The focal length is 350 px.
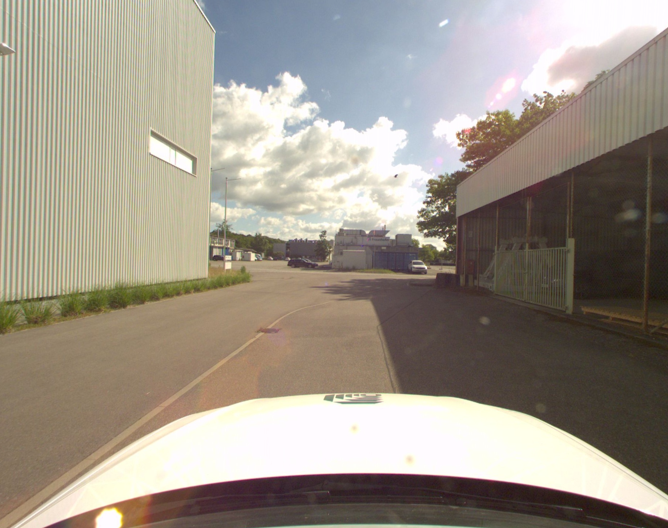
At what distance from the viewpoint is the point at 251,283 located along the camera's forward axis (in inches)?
785

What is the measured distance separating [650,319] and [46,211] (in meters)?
15.1

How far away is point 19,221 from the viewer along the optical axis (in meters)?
9.48

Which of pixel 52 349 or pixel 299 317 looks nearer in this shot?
pixel 52 349

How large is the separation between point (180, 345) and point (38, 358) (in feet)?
6.22

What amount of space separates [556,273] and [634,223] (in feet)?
45.1

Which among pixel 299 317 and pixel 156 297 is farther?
pixel 156 297

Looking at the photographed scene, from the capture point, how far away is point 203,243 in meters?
20.2

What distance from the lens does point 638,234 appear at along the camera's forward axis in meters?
18.9

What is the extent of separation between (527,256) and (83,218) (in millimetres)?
14658

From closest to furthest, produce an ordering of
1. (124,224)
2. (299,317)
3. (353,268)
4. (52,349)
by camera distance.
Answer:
1. (52,349)
2. (299,317)
3. (124,224)
4. (353,268)

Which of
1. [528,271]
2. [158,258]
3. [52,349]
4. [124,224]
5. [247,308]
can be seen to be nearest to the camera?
[52,349]

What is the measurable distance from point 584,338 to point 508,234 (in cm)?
1397

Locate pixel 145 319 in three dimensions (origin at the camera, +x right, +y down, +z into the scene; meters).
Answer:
(-4.46, 1.30, 8.55)

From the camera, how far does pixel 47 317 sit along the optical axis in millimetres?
7462

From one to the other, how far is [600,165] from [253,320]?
14.3 metres

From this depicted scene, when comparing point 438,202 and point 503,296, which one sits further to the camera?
point 438,202

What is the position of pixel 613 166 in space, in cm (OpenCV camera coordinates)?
(1105, -378, 1343)

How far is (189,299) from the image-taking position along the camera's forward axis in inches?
488

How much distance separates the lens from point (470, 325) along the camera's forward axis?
8047mm

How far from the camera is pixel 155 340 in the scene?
21.8ft

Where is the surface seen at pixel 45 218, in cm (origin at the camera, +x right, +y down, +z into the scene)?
(-808, -125, 1023)

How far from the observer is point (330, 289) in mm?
18004
